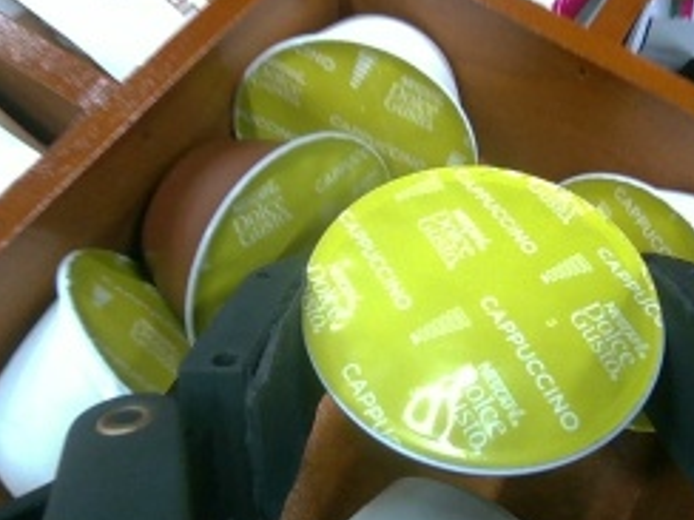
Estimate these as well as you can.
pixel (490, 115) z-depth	14.7 cm
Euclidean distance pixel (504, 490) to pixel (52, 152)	11.1 cm
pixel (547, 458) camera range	6.8 cm
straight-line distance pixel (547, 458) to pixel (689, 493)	6.4 cm
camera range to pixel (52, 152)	10.7 cm
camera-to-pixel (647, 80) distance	11.7 cm
